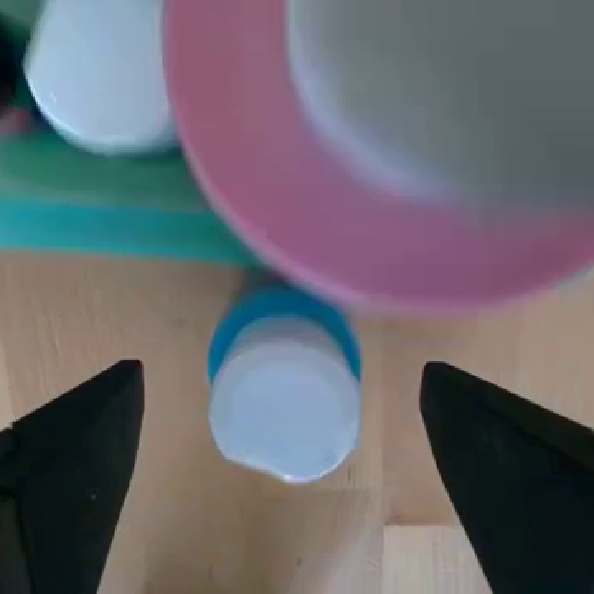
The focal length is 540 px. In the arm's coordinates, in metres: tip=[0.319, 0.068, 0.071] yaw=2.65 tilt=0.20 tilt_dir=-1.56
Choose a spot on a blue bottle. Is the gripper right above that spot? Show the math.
Blue bottle: pixel (281, 388)
Going straight down, the gripper lands at: (290, 383)
Gap right in the picture ≈ -0.001 m
Gap up in the picture ≈ 0.006 m
Picture right, in the arm's axes = (cos(yaw), sin(yaw)) = (cos(2.65), sin(2.65)) = (-0.882, 0.472)
Picture up, in the arm's axes = (-sin(yaw), cos(yaw)) = (-0.472, -0.882)
Move = gap right · picture right + gap up · picture up = -0.001 · (-0.882, 0.472) + 0.006 · (-0.472, -0.882) = (-0.002, -0.006) m
Goal = tip + move = (0.319, 0.068) + (-0.002, -0.006) = (0.317, 0.062) m
Distance to move = √((-0.002)² + (-0.006)²) = 0.006 m
Lined up (within 0.02 m)? 0.006 < 0.02, so yes
